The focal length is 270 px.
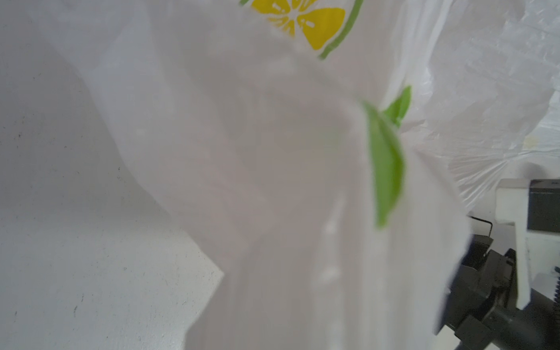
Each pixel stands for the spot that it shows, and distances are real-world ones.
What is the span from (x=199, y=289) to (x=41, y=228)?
14.1cm

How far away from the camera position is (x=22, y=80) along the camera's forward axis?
22.9 centimetres

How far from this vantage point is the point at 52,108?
0.767 ft

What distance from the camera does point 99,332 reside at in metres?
0.220

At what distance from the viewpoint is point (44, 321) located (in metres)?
0.207

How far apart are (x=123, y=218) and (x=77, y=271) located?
0.052m

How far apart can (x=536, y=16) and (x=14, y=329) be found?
399 mm

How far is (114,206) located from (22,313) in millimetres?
97

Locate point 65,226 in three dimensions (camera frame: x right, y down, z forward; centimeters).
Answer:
(-18.3, 4.1, 22.3)

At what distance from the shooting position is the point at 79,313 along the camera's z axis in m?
0.217

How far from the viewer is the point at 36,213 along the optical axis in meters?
0.217

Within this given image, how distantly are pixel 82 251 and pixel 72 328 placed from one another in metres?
0.057

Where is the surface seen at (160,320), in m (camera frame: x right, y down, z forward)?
(-0.108, 0.123, 0.239)

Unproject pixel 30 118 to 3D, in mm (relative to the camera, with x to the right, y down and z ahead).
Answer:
(-216, -45, 226)

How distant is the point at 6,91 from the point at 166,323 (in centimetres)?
23.3

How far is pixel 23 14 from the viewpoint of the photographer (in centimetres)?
23.9

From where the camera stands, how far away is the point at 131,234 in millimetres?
241

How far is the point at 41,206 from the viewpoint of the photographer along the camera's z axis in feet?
0.718
